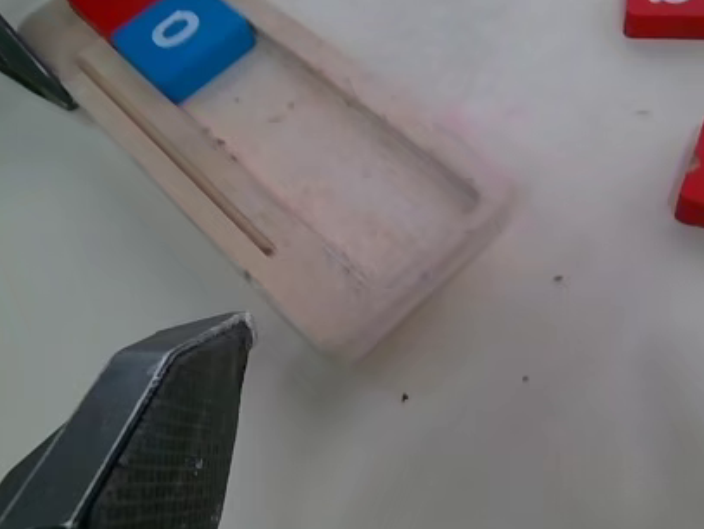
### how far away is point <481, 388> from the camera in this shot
Roughly 0.146 metres

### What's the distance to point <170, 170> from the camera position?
Roughly 0.200 metres

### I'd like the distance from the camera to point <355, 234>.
Roughly 0.175 metres

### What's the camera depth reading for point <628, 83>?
Roughly 0.185 metres

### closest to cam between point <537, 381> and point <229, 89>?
Point <537, 381>

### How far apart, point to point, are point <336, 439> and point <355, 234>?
Roughly 0.054 metres

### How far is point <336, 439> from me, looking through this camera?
Roughly 0.147 metres

